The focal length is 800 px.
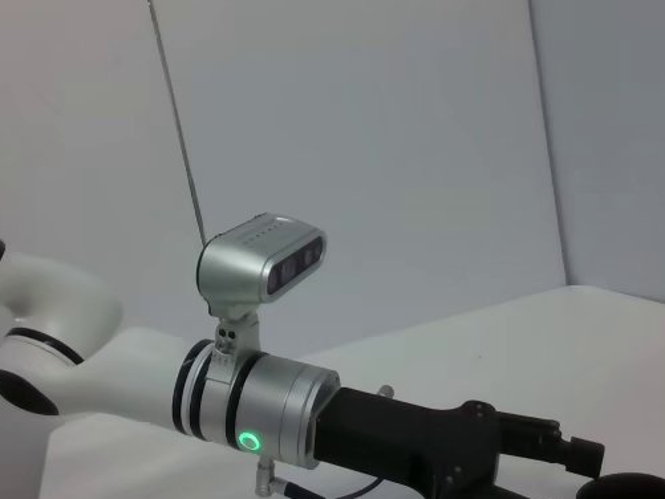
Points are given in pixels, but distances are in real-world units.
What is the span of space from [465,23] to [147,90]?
0.339m

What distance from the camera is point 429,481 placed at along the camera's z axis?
397mm

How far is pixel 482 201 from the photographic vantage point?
88.9 centimetres

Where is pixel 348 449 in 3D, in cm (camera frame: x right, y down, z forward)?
(0.8, 10.4, 42.3)

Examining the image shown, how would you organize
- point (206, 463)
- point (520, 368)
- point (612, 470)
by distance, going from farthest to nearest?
point (520, 368)
point (206, 463)
point (612, 470)

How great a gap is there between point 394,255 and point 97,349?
17.19 inches

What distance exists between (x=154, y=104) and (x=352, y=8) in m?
0.221

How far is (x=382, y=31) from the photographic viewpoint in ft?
2.698

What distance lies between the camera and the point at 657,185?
2.517ft

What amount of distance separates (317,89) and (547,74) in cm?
25.9

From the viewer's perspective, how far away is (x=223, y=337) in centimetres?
44.9

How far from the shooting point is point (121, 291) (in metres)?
0.784

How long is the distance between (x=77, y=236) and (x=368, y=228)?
29.3 centimetres

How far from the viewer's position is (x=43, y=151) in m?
0.740

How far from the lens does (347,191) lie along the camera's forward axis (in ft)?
2.749

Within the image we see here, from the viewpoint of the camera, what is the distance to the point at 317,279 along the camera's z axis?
0.842 meters

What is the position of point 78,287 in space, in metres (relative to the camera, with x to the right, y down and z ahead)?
(-0.156, 0.023, 0.496)

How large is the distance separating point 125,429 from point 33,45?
35.6cm

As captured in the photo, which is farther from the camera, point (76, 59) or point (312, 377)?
point (76, 59)

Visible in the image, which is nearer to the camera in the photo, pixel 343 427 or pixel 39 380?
pixel 343 427

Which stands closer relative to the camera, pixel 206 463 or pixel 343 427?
pixel 343 427

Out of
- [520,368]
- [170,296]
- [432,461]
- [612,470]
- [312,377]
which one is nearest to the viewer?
[432,461]

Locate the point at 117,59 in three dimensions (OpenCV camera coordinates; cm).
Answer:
(-20.0, -17.7, 74.7)
